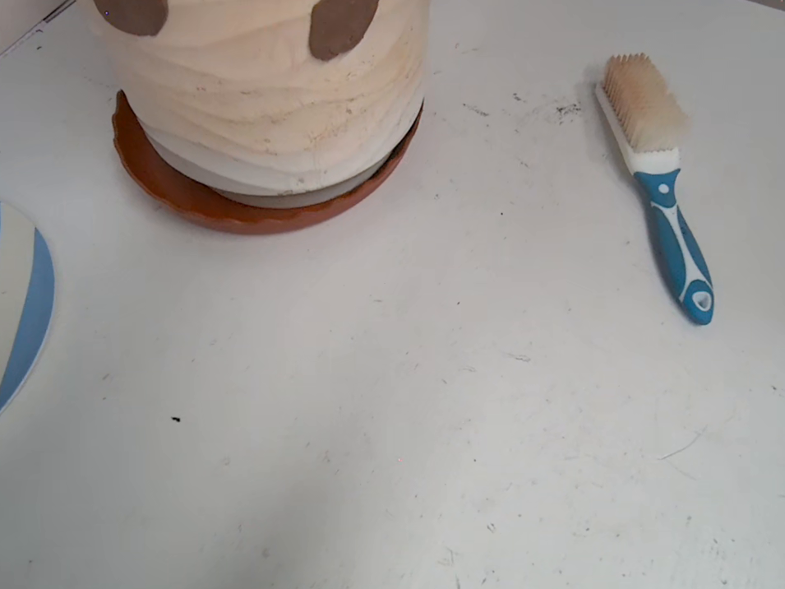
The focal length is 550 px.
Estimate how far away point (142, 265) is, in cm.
35.5
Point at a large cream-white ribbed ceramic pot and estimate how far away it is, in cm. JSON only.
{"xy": [269, 68], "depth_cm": 25.3}
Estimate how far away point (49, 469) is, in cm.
29.5
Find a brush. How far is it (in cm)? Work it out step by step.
Location: (647, 120)
Endpoints: (624, 56), (714, 304)
Size in the image = √((714 - 624)² + (304 - 56)²) = 264 px
Real size ≈ 17.7 cm
Depth = focal length · real size / size in the image = 550 · 17.7 / 264 = 36.9 cm
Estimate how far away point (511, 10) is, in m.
0.47
